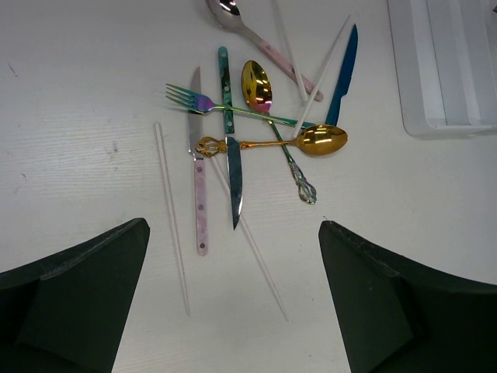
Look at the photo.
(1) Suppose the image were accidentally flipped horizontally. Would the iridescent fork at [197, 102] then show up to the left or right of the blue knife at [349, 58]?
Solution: Right.
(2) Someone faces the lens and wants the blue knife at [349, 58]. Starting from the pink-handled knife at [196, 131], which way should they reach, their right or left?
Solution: Left.
